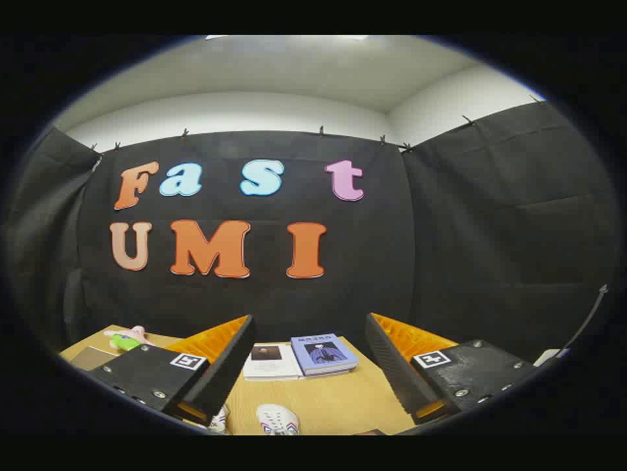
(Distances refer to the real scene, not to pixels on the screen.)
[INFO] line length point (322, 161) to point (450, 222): 72 cm
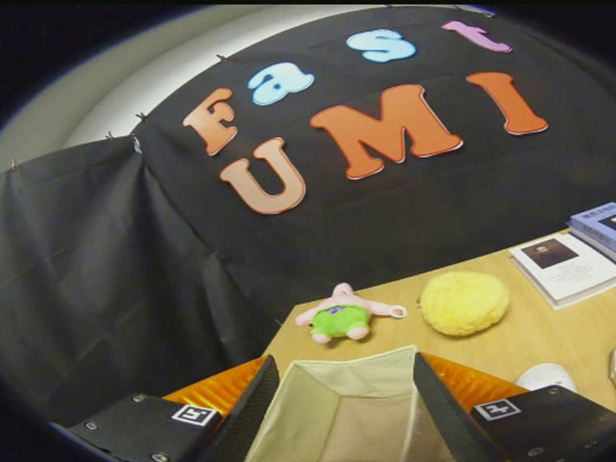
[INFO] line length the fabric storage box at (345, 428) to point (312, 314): 32 cm
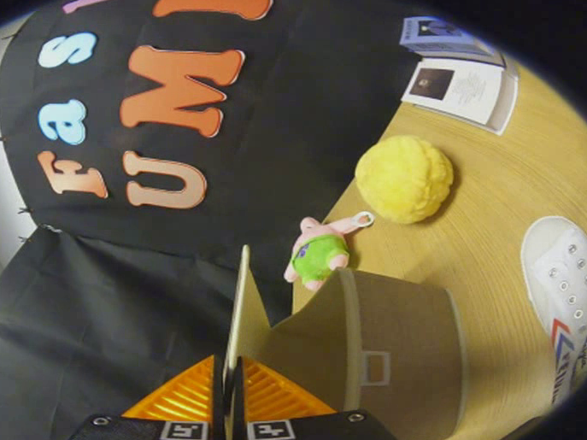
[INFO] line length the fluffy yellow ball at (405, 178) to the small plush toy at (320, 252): 26 cm
